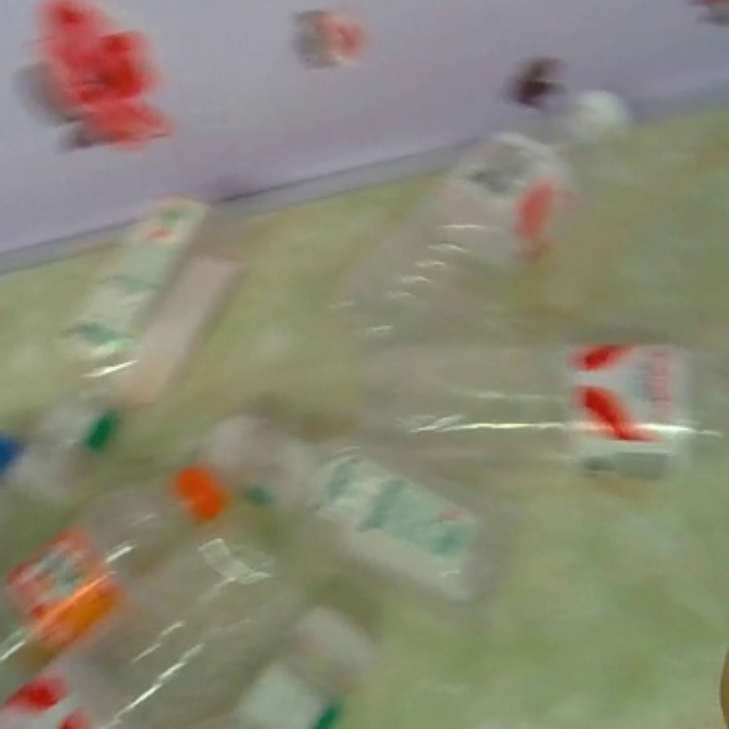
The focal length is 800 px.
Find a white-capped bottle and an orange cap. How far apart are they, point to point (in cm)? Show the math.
White-capped bottle: at (627, 408), depth ~ 36.2 cm
Orange cap: at (195, 488), depth ~ 42.5 cm
Gap in the image plane ~ 21.0 cm
Depth gap = 42.5 - 36.2 = 6.3 cm
Distance = sqrt(gap in the image plane**2 + depth gap**2) = sqrt(21.0**2 + 6.3**2) = 21.9 cm
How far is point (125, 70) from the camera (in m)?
0.52
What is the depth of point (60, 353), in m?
0.55
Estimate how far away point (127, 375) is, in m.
0.49
